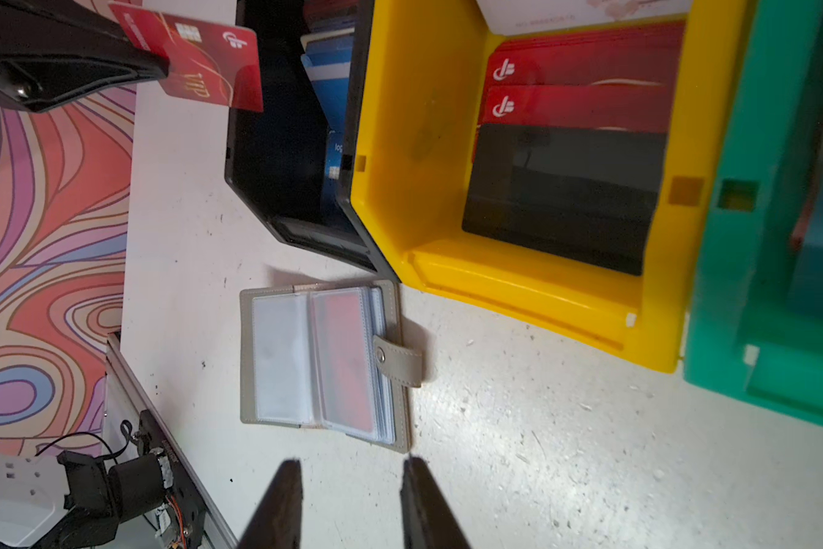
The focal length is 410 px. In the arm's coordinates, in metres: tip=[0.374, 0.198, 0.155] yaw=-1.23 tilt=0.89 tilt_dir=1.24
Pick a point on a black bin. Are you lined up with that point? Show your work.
Black bin: at (270, 185)
Going straight down, the gripper lands at: (565, 370)
Error right in the picture ≈ -0.176 m
Error up in the picture ≈ 0.097 m
Picture right, in the arm's axes = (cos(yaw), sin(yaw)) = (cos(-1.23), sin(-1.23)) = (0.334, -0.942)
Picture up, in the arm's axes = (-sin(yaw), cos(yaw)) = (0.942, 0.334)
Move = error right * picture right + error up * picture up = -0.176 * (0.334, -0.942) + 0.097 * (0.942, 0.334) = (0.033, 0.198) m
Goal = tip + move = (0.374, 0.198) + (0.033, 0.198) = (0.407, 0.396) m
Length of the move = sqrt(0.033^2 + 0.198^2) = 0.201 m
Lined up (within 0.02 m)? 0.201 >= 0.02, so no
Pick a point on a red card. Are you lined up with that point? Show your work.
Red card: at (213, 71)
Going straight down, the gripper lands at: (565, 370)
Error right in the picture ≈ -0.124 m
Error up in the picture ≈ 0.135 m
Picture right, in the arm's axes = (cos(yaw), sin(yaw)) = (cos(-1.23), sin(-1.23)) = (0.334, -0.942)
Picture up, in the arm's axes = (-sin(yaw), cos(yaw)) = (0.942, 0.334)
Move = error right * picture right + error up * picture up = -0.124 * (0.334, -0.942) + 0.135 * (0.942, 0.334) = (0.086, 0.162) m
Goal = tip + move = (0.374, 0.198) + (0.086, 0.162) = (0.460, 0.360) m
Length of the move = sqrt(0.086^2 + 0.162^2) = 0.183 m
Lined up (within 0.02 m)? 0.183 >= 0.02, so no
